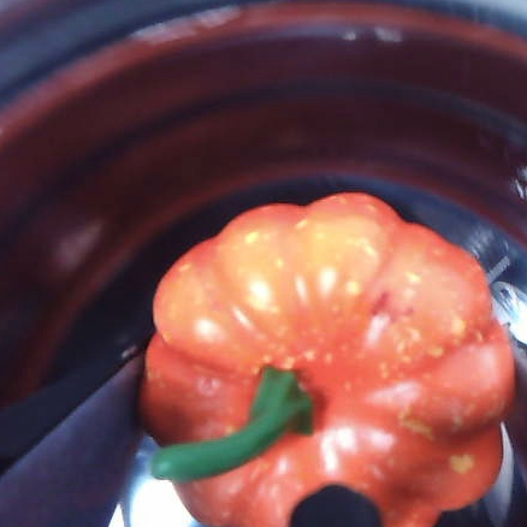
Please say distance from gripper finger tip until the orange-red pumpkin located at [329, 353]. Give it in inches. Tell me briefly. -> The orange-red pumpkin located at [329, 353] is located 1.2 inches from the end effector's fingertips.
